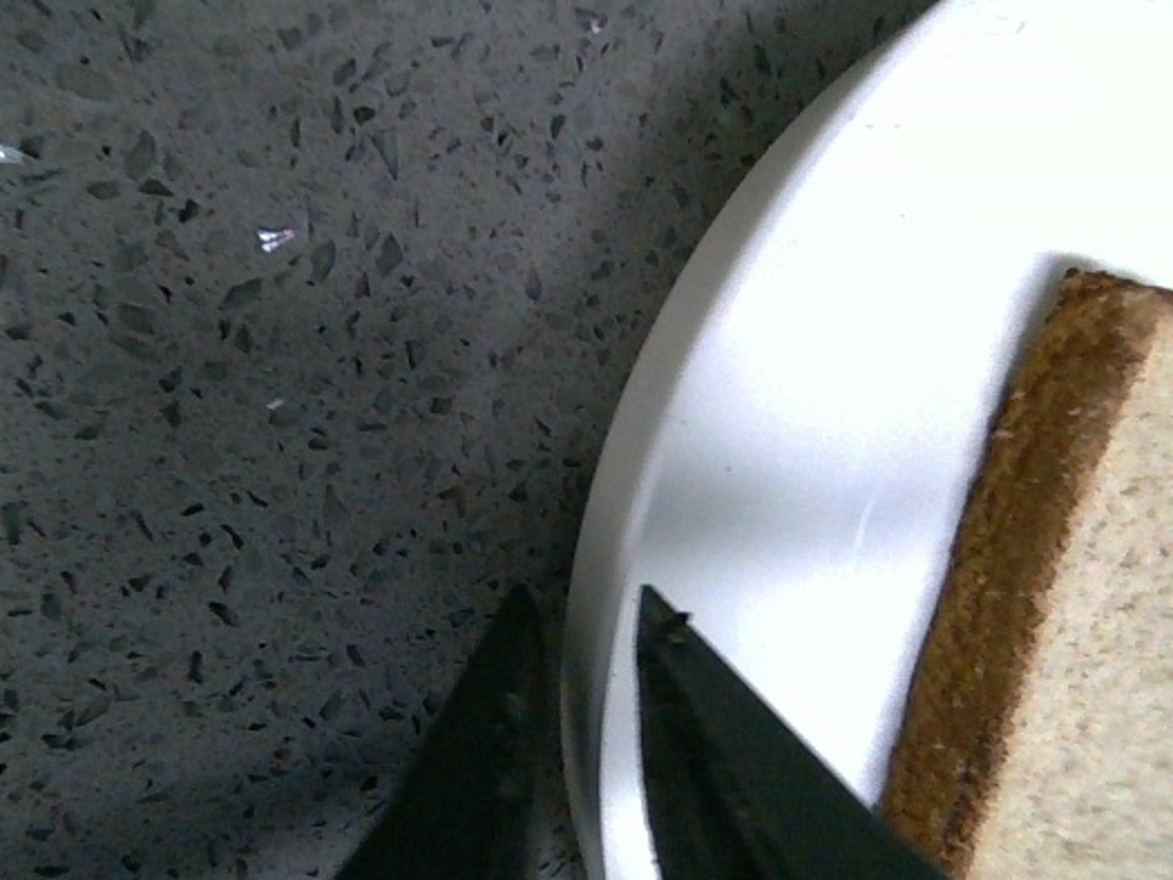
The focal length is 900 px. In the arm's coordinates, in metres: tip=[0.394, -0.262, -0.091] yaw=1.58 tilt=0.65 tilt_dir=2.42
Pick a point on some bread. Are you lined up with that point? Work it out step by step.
Bread: pixel (1048, 758)
Going straight down, the gripper lands at: (579, 615)
Error right in the image ≈ 0.077 m
Error up in the image ≈ -0.027 m
Image right, in the arm's axes = (cos(yaw), sin(yaw)) = (cos(1.58), sin(1.58)) = (-0.009, 1.000)
Image up, in the arm's axes = (-sin(yaw), cos(yaw)) = (-1.000, -0.009)
Move = error right × image right + error up × image up = 0.077 × (-0.009, 1.000) + (-0.027) × (-1.000, -0.009) = (0.026, 0.077) m
New position = tip + move = (0.394, -0.262) + (0.026, 0.077) = (0.420, -0.185) m
Distance to move = √(0.026² + 0.077²) = 0.081 m
Lined up (within 0.02 m)? 0.081 ≥ 0.02, so no
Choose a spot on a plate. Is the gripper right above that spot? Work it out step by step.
Plate: pixel (794, 445)
Going straight down, the gripper lands at: (579, 615)
Error right in the image ≈ 0.032 m
Error up in the image ≈ 0.019 m
Image right, in the arm's axes = (cos(yaw), sin(yaw)) = (cos(1.58), sin(1.58)) = (-0.009, 1.000)
Image up, in the arm's axes = (-sin(yaw), cos(yaw)) = (-1.000, -0.009)
Move = error right × image right + error up × image up = 0.032 × (-0.009, 1.000) + 0.019 × (-1.000, -0.009) = (-0.019, 0.032) m
New position = tip + move = (0.394, -0.262) + (-0.019, 0.032) = (0.375, -0.230) m
Distance to move = √((-0.019)² + 0.032²) = 0.037 m
Lined up (within 0.02 m)? 0.037 ≥ 0.02, so no
